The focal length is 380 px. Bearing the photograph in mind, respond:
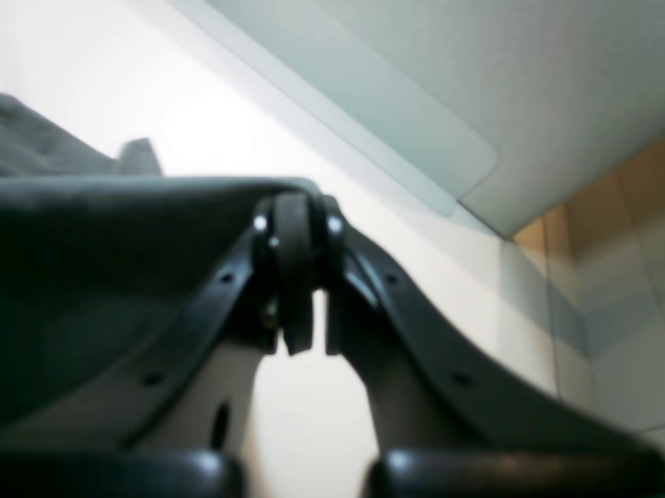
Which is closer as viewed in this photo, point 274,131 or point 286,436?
point 286,436

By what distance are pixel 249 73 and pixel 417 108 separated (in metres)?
0.23

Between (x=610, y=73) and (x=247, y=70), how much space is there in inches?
16.60

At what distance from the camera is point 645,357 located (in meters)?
0.47

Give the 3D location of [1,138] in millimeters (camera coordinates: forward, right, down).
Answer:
(261, -241, -80)

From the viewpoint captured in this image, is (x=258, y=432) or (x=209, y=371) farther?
(x=258, y=432)

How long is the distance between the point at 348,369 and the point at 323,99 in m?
0.38

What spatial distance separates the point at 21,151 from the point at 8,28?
18.3 cm

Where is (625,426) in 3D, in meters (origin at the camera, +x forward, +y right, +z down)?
(0.449, 0.334, 0.204)

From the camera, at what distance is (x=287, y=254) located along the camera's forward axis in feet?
0.30

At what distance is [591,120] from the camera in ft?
1.49

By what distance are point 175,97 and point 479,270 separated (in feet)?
1.47

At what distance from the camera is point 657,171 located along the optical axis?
24.00 inches

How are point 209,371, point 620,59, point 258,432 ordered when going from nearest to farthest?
point 209,371 → point 258,432 → point 620,59

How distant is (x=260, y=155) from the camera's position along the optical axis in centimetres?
43.7

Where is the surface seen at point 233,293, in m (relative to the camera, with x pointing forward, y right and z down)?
(0.079, -0.021, 0.009)

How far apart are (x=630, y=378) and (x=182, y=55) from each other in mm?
670

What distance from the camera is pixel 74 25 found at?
38.9 centimetres

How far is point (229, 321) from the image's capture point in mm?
74

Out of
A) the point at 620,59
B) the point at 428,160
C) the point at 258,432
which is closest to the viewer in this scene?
the point at 258,432

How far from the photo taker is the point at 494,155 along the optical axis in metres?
0.52

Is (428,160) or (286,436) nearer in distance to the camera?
(286,436)

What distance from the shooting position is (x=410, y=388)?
0.216 feet
